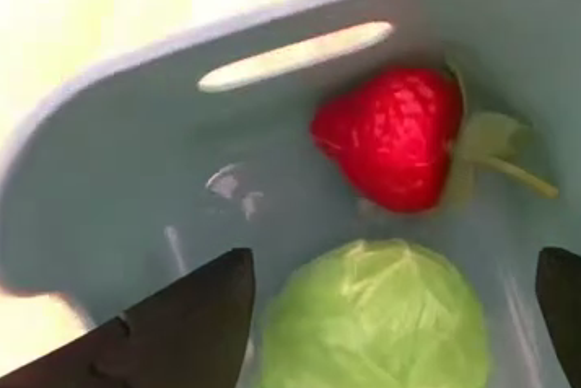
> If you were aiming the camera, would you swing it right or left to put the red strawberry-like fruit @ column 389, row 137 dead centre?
right
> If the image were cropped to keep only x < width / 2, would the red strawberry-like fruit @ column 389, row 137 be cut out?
yes
